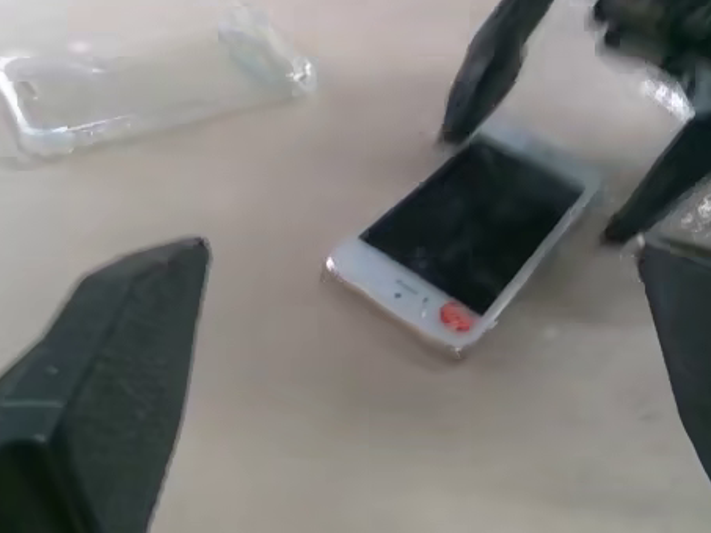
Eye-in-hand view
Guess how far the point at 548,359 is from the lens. 19.5 cm
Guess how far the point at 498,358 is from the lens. 19.3 cm
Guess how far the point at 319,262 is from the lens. 21.2 cm
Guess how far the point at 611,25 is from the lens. 20.3 cm
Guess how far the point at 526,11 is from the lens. 22.2 cm
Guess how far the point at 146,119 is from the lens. 24.6 cm
